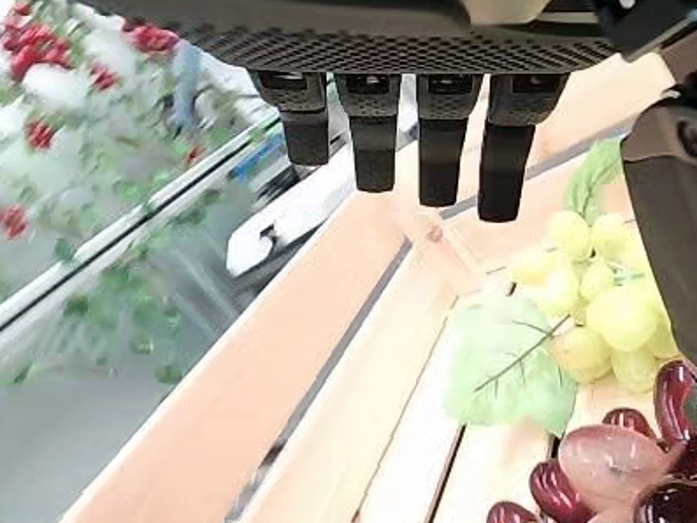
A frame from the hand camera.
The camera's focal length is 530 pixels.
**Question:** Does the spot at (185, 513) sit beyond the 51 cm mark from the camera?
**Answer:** No

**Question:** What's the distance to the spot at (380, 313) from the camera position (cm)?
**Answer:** 39.9

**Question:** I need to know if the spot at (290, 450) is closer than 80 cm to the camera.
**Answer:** Yes

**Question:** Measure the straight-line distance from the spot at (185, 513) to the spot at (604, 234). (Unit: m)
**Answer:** 0.273

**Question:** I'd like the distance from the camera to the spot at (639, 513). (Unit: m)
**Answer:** 0.127

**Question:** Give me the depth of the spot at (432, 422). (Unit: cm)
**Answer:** 33.0

